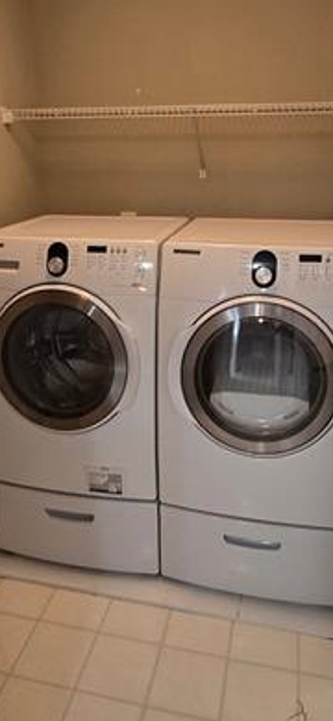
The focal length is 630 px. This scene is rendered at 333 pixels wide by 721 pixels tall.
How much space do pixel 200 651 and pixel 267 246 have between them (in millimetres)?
1219

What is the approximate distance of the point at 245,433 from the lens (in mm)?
1923

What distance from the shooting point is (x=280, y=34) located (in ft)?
7.50

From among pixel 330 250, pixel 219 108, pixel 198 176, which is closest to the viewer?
pixel 330 250

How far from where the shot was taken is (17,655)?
6.36 feet

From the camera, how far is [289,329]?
182 cm

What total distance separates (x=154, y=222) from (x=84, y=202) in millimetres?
598

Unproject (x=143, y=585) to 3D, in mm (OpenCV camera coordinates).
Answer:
(-82, 763, 2220)

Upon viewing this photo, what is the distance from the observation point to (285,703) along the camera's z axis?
1797mm

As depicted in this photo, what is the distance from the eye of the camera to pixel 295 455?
1.89 meters

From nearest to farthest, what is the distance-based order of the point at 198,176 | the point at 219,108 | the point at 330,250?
1. the point at 330,250
2. the point at 219,108
3. the point at 198,176

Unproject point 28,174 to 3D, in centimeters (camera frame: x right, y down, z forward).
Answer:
(-58, -79, 255)

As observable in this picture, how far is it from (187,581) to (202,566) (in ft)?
0.30

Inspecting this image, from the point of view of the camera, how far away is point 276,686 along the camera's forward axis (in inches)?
72.7

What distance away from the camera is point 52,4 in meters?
2.43

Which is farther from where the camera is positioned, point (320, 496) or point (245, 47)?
point (245, 47)

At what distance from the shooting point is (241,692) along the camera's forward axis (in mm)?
1830

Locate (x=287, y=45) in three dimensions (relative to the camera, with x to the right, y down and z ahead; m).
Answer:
(0.46, -1.20, 2.29)

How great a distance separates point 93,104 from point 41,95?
0.24 m

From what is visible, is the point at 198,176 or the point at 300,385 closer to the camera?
the point at 300,385

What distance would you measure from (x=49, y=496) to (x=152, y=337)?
2.31 feet

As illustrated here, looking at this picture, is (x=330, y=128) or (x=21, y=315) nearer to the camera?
(x=21, y=315)

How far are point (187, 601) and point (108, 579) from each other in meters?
0.29
